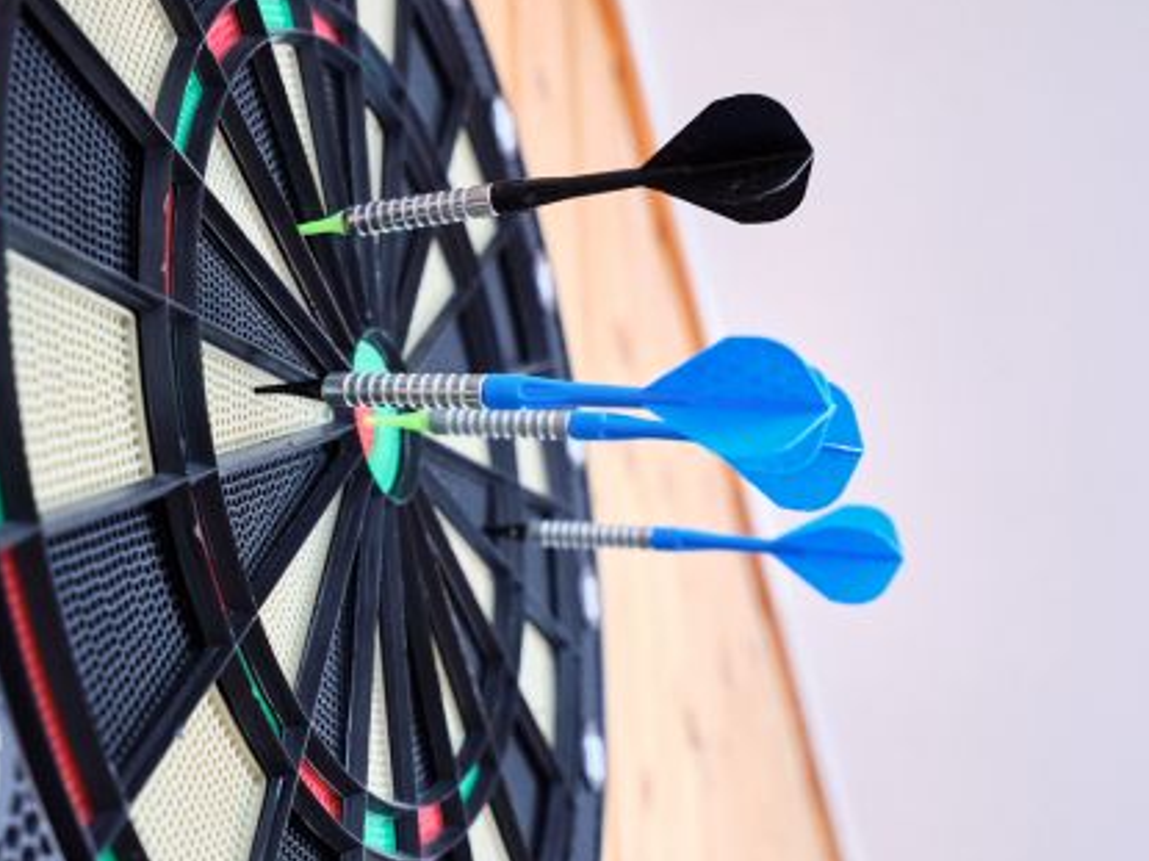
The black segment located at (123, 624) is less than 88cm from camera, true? Yes.
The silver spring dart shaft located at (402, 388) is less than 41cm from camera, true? No.
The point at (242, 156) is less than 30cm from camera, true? No.
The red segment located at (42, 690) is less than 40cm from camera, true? No.
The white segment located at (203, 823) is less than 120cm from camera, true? Yes.
